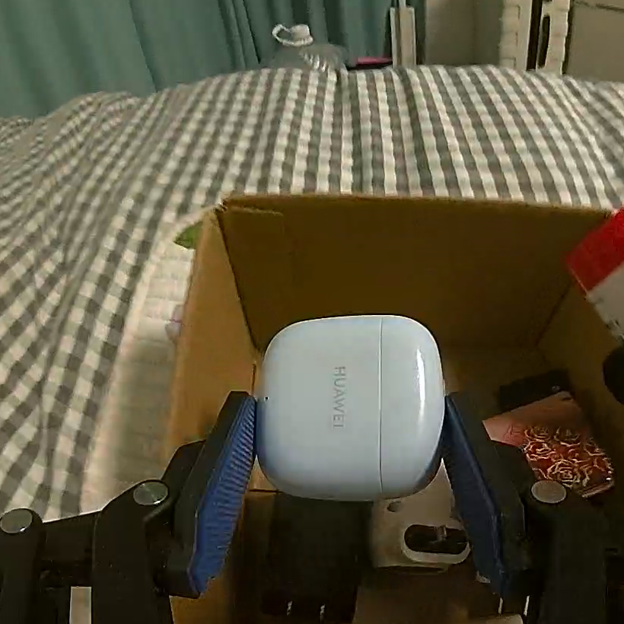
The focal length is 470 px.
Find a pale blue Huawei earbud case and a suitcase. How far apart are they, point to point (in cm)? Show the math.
Pale blue Huawei earbud case: pixel (354, 404), depth: about 10.9 cm
Suitcase: pixel (525, 16), depth: about 139.2 cm
Offset in the image plane: about 118.2 cm
Depth offset = 139.2 - 10.9 = 128.3 cm
Straight-line distance = sqrt(offset in the image plane^2 + depth offset^2) = sqrt(118.2^2 + 128.3^2) = 174.4 cm
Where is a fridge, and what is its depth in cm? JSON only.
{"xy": [616, 1], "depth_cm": 129.7}
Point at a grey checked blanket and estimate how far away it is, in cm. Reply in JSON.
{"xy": [23, 259], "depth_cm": 27.2}
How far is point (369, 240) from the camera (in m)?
0.21
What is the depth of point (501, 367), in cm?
25.5
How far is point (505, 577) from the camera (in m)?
0.06
